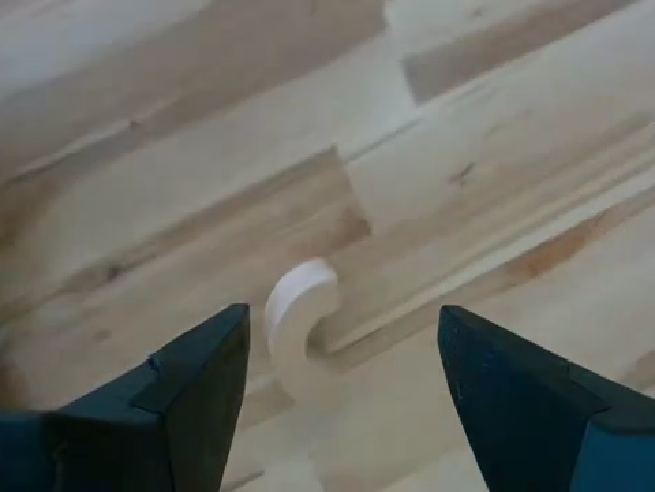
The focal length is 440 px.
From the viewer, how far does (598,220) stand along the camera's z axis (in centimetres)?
23.2

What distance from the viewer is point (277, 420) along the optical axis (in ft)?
0.713

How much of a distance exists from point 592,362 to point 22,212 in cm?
29.5

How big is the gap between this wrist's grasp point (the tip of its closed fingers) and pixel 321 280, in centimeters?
7.1

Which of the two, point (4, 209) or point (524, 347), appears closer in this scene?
point (524, 347)

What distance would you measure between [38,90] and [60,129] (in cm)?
1.5

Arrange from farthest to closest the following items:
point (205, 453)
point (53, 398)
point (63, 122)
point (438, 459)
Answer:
point (438, 459) > point (53, 398) > point (63, 122) > point (205, 453)

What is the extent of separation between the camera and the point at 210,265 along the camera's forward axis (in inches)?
7.58

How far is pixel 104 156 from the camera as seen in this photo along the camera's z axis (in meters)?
0.173

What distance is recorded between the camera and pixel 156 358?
73 mm

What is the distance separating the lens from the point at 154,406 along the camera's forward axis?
5.9cm

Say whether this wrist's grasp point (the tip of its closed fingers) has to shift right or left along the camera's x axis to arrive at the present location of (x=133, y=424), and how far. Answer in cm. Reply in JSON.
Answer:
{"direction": "left", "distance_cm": 2.9}

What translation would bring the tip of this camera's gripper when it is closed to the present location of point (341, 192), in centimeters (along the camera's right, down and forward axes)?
(0.0, -4.4, 8.9)

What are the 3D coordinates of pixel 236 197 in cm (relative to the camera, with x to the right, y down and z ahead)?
(-3.9, -2.1, 18.9)

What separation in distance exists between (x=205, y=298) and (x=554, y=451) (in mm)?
156

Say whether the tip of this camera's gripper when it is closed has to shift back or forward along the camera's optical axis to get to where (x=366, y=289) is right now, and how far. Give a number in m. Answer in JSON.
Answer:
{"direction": "forward", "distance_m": 0.102}

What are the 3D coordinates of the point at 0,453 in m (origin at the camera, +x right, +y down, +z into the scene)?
(-0.026, 0.016, 0.034)

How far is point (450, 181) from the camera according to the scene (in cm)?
20.9

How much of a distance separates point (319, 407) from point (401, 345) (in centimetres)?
5.2

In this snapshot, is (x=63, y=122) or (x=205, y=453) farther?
(x=63, y=122)

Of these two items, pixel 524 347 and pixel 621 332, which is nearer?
pixel 524 347

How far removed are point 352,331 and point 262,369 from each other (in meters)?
0.047

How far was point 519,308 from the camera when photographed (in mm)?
233

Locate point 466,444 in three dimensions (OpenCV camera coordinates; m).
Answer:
(0.077, 0.111, 0.247)

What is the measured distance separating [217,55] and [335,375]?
0.154 meters

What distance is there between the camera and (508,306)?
232 mm

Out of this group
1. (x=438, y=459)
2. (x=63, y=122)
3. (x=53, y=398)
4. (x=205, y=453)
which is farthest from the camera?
(x=438, y=459)
